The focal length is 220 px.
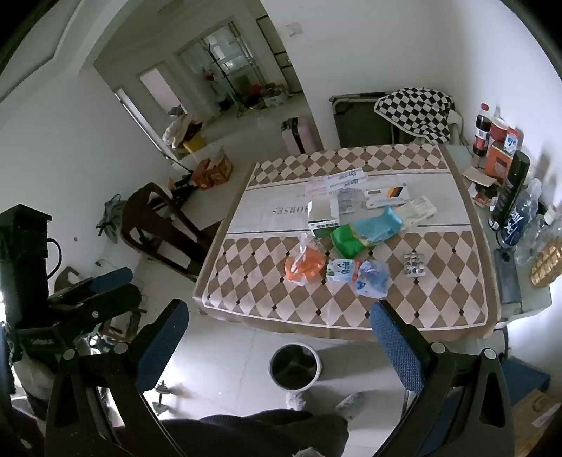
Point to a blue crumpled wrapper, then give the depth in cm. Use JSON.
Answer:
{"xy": [373, 279], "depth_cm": 45.6}

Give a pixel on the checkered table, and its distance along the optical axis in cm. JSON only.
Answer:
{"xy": [439, 302], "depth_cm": 36.6}

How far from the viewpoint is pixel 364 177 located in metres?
0.650

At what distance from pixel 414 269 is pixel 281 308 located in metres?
0.336

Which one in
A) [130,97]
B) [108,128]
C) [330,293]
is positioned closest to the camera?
[330,293]

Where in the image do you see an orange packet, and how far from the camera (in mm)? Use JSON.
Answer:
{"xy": [305, 266], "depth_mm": 535}

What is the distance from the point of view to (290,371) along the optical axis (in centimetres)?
91.8

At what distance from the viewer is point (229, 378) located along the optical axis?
3.695 feet

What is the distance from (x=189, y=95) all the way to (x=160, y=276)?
3.609 m

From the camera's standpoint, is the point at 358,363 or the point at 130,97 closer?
the point at 358,363

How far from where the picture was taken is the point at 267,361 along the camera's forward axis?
44.06 inches

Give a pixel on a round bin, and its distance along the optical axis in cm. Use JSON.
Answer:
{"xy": [294, 366], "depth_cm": 93.9}

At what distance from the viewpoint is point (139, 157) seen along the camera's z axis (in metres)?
2.246

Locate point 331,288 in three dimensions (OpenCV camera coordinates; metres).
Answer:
(0.124, 0.121, 0.495)

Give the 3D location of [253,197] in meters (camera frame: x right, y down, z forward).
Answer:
(-0.097, -0.154, 0.803)

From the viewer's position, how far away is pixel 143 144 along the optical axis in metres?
2.285

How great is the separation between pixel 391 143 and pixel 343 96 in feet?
1.392

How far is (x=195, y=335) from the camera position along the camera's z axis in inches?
54.77

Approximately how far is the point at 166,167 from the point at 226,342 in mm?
2576

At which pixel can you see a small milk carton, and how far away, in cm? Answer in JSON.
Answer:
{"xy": [340, 270], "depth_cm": 50.1}

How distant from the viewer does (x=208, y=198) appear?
7.557 feet

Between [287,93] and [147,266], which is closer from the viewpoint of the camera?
[147,266]

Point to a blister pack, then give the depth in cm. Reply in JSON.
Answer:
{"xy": [413, 264], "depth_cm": 44.0}
